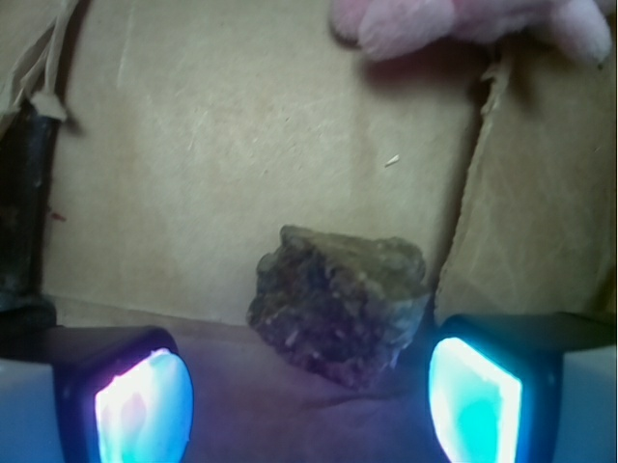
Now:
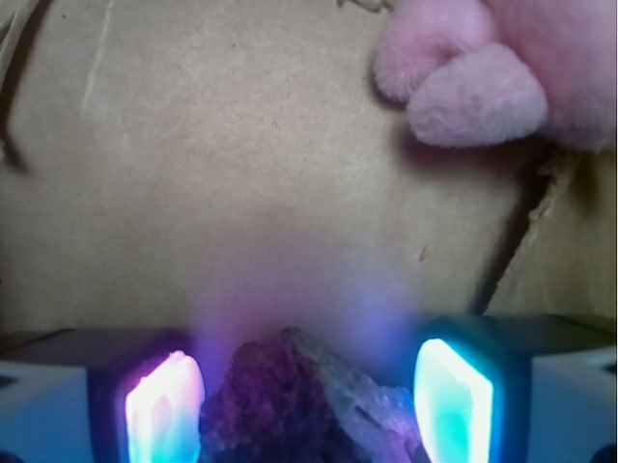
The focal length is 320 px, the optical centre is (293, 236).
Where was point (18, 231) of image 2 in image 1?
[77, 177]
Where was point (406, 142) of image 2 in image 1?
[364, 74]
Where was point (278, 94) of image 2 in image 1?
[259, 53]
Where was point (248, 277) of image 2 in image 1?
[250, 194]
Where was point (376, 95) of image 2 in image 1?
[335, 41]
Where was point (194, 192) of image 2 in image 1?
[203, 133]
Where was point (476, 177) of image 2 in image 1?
[427, 97]
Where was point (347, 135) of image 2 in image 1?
[315, 77]
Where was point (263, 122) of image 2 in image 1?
[249, 75]
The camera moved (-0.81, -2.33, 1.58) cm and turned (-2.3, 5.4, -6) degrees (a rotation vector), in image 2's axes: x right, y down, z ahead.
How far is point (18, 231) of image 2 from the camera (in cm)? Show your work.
In image 1: (77, 177)
Lens distortion: too large to triangulate
Depth ≈ 5.7 cm
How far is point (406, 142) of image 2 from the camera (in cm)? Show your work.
In image 1: (364, 74)
Lens distortion: small
Without the rotation = (364, 74) rotated by (2.3, -5.4, 6) degrees = (351, 68)
Disparity in y = 68 - 142 = -74 px
Pixels from centre = 68 - 236 = -168 px
Depth = (focal length × move down - pixels from centre × move ahead) / disparity = (320 × (-2.33) - (-168) × 1.58) / (-74) = (-745.6 - (-265.44)) / (-74) = -480.16 / (-74) = 6.5 cm
